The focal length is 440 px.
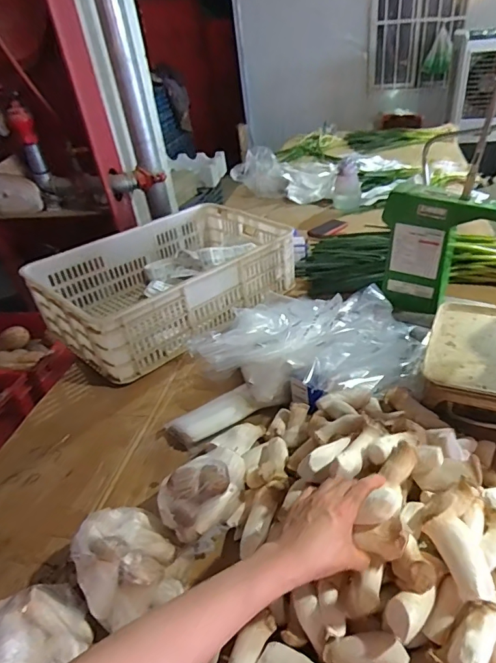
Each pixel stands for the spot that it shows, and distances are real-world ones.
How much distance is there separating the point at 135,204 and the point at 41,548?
1805mm

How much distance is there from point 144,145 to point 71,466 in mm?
1702

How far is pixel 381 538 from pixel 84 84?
2.011 metres

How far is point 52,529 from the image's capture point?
714 mm

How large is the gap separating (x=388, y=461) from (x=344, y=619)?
7.19 inches

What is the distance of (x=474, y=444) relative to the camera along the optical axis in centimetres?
67.4

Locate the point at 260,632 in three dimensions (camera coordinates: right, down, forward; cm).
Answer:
(1.5, 35.2, 49.3)

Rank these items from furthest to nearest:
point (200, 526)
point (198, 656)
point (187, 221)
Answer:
point (187, 221) → point (200, 526) → point (198, 656)

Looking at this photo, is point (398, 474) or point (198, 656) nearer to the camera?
point (198, 656)

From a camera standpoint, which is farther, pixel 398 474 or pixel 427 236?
pixel 427 236

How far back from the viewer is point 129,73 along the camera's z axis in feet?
6.437

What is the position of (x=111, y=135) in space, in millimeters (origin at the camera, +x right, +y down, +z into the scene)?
(-576, -841, 2046)

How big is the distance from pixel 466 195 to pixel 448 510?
0.697 meters

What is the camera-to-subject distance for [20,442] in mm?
864

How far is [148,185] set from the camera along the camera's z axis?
2.155 meters

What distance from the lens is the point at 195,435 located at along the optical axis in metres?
0.797

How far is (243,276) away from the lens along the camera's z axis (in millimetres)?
1112

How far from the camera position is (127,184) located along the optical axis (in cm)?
214.1

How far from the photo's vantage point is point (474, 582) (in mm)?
410

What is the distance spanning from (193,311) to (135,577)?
61.1cm

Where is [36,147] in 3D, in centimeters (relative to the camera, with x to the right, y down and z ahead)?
(-91.3, -79.9, 211.3)

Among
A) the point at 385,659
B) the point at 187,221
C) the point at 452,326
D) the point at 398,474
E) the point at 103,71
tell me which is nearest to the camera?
the point at 385,659

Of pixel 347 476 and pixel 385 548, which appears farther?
pixel 347 476
